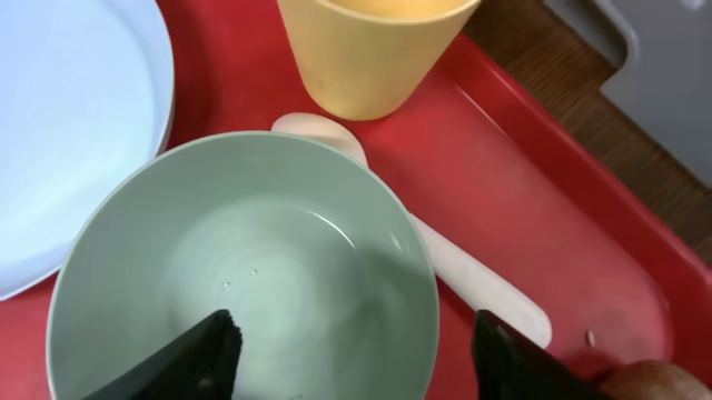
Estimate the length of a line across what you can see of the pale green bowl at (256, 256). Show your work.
Physical span ≈ 11.9 cm
Opposite edges: (65, 265), (431, 265)
Apparent span = 431 - 65 = 366 px
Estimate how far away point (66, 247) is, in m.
0.153
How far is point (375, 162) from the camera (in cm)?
17.7
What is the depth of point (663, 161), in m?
0.192
